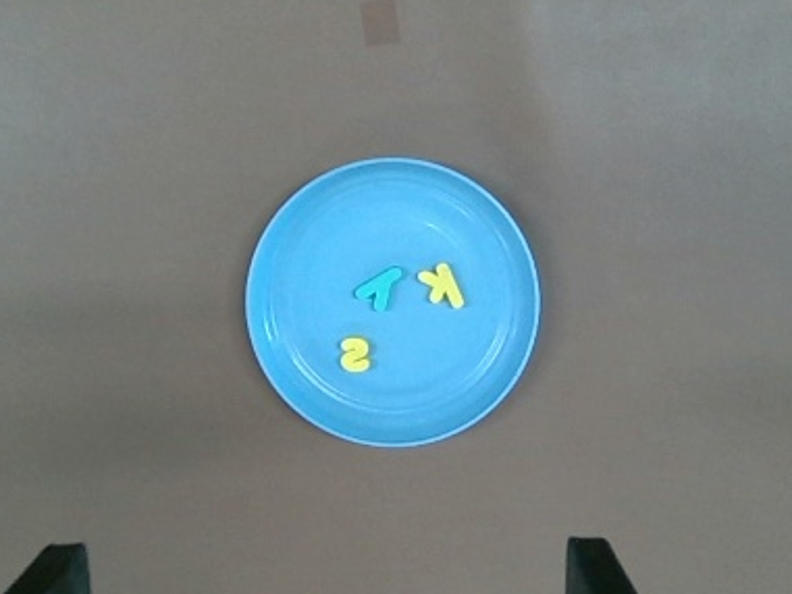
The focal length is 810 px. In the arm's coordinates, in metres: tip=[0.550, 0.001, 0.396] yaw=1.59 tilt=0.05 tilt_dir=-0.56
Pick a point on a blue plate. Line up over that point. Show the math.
Blue plate: at (391, 279)
Going straight down, the gripper lands at: (384, 267)
Error right in the picture ~ 0.005 m
Error up in the picture ~ -0.008 m
Picture right, in the arm's axes = (cos(yaw), sin(yaw)) = (cos(1.59), sin(1.59)) = (-0.019, 1.000)
Picture up, in the arm's axes = (-sin(yaw), cos(yaw)) = (-1.000, -0.019)
Move = error right * picture right + error up * picture up = 0.005 * (-0.019, 1.000) + (-0.008) * (-1.000, -0.019) = (0.008, 0.005) m
Target = tip + move = (0.550, 0.001) + (0.008, 0.005) = (0.558, 0.006) m
Length of the move = sqrt(0.008**2 + 0.005**2) = 0.009 m
Lined up before moving (within 0.02 m)? 0.009 < 0.02, so yes
